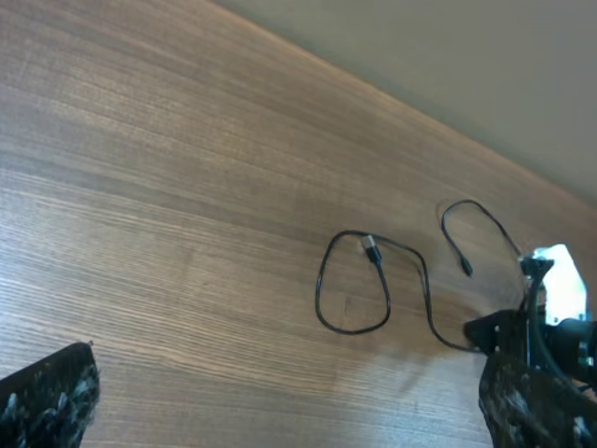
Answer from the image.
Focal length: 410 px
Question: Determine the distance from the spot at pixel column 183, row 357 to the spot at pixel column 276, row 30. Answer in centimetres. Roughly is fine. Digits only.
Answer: 38

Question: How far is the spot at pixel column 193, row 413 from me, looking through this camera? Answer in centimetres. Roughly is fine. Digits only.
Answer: 33

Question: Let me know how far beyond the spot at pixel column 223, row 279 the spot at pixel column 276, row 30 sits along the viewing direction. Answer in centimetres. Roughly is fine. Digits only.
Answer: 11

